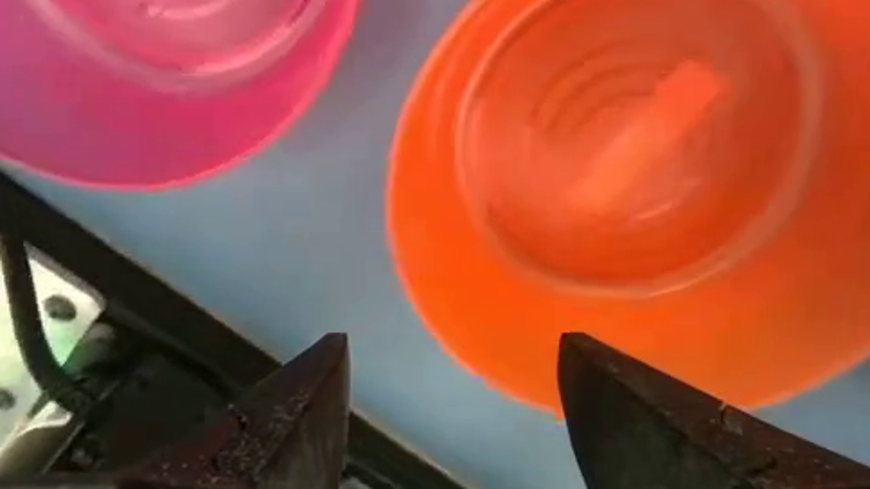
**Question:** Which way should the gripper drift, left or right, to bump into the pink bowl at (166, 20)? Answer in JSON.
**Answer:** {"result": "left"}

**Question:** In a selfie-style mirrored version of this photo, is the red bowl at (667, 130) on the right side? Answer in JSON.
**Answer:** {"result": "no"}

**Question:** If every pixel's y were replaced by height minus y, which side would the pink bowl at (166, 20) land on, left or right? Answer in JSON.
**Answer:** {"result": "left"}

